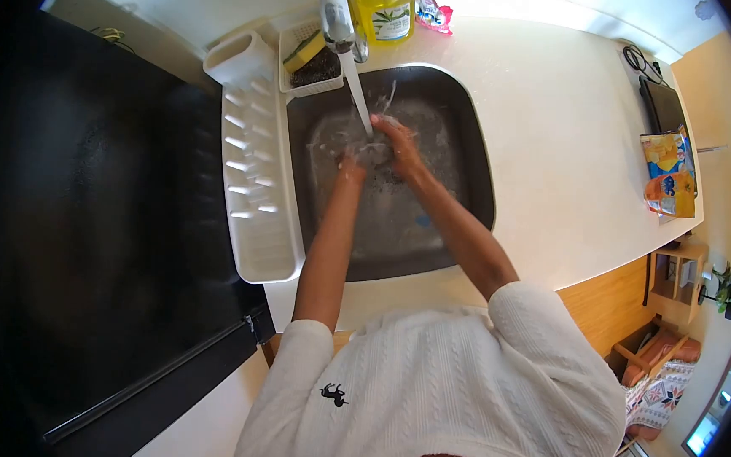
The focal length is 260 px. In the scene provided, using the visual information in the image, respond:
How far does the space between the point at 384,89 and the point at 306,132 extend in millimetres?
232

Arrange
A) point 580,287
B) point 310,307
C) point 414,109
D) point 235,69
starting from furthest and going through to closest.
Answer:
point 580,287 > point 414,109 > point 235,69 > point 310,307

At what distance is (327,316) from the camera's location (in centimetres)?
32.8

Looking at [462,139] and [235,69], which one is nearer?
[235,69]

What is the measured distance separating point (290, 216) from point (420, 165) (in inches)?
9.23

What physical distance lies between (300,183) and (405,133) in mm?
309

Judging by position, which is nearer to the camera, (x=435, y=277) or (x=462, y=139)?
(x=435, y=277)

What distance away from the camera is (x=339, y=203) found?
0.42 meters

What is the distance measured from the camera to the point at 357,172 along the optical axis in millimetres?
455

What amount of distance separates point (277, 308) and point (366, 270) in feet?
0.90

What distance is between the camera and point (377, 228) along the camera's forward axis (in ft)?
2.12

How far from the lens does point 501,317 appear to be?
0.26 metres

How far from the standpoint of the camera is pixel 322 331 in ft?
0.96

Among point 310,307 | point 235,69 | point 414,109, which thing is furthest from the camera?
point 414,109

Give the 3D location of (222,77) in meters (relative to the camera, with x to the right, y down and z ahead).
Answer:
(-0.288, -0.298, 0.394)

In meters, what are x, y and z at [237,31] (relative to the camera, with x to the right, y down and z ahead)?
(-0.253, -0.379, 0.347)

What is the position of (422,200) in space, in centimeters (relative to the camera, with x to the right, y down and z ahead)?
(9.3, -4.5, 41.5)

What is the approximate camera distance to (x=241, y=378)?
357 millimetres

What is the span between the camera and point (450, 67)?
0.39 m

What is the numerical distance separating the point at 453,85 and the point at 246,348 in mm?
698

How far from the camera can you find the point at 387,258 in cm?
66.0

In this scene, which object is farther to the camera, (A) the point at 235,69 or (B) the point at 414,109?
(B) the point at 414,109

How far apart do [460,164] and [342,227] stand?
1.105 feet
